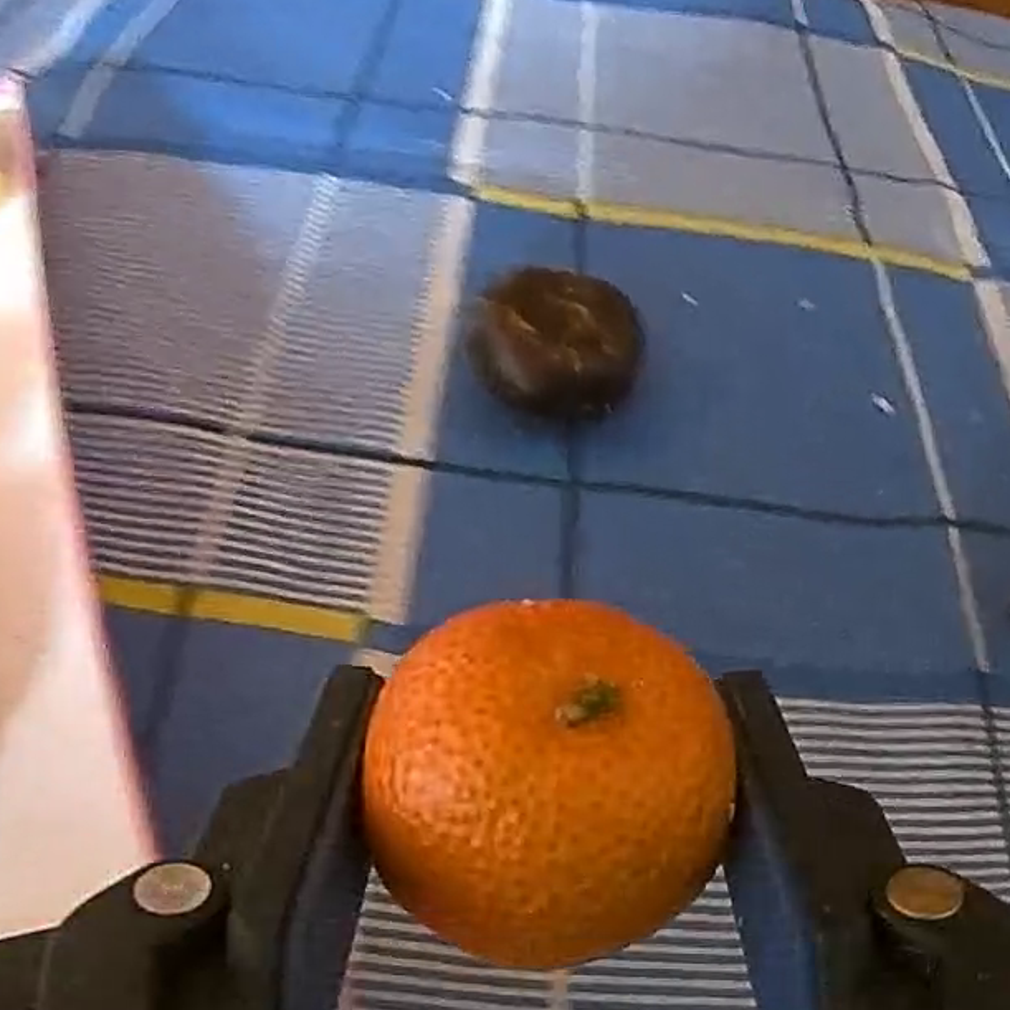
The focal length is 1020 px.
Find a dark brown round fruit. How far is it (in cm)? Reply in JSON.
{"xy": [554, 339], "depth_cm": 23.8}
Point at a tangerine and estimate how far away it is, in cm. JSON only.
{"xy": [546, 787], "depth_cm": 8.6}
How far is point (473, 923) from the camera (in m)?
0.09
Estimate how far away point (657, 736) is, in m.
0.09
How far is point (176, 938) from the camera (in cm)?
6.7
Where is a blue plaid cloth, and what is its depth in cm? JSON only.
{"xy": [895, 242], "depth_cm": 32.4}
